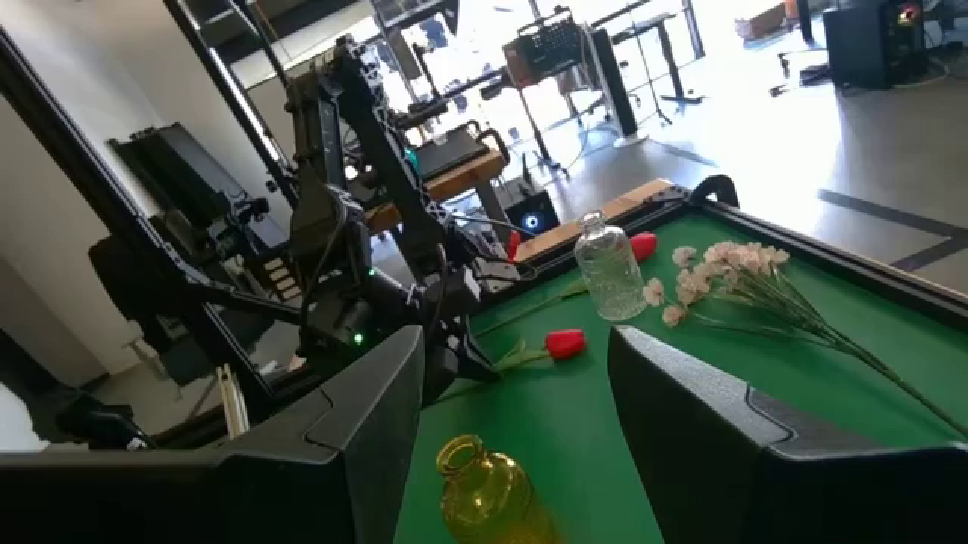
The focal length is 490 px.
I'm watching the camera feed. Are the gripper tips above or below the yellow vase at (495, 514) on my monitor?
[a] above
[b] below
[a] above
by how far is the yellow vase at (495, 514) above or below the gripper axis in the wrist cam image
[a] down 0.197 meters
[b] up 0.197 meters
[a] down 0.197 meters
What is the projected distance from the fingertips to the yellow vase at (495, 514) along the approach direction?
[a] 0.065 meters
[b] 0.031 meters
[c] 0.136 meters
[c] 0.136 meters
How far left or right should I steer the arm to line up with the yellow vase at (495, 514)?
left 0.003 meters
